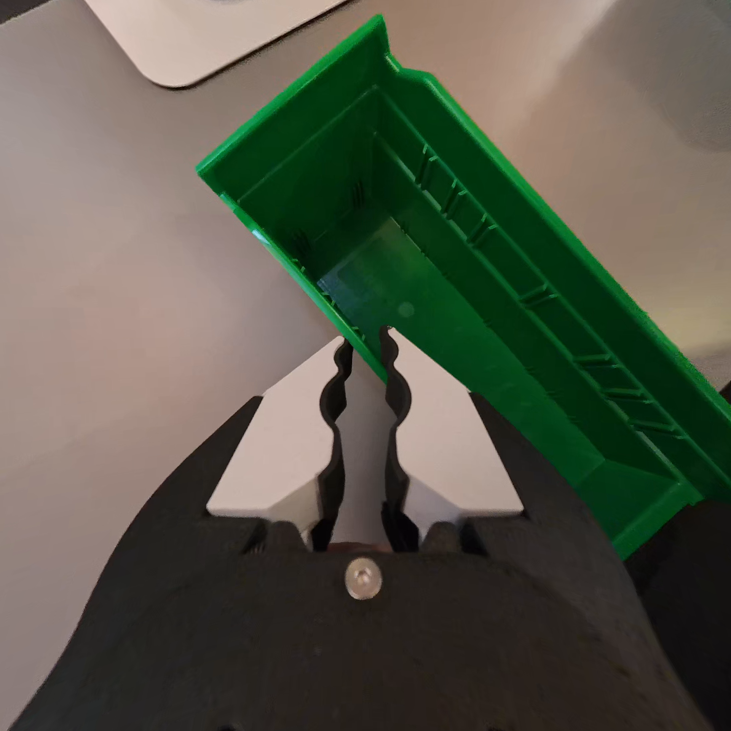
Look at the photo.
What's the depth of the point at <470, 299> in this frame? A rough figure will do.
22 cm
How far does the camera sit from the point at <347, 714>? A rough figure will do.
4 cm
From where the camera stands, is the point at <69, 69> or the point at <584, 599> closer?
the point at <584, 599>
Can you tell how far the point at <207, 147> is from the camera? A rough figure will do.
24 cm
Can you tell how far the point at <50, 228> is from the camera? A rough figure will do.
22 cm
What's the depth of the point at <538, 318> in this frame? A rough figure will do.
18 cm
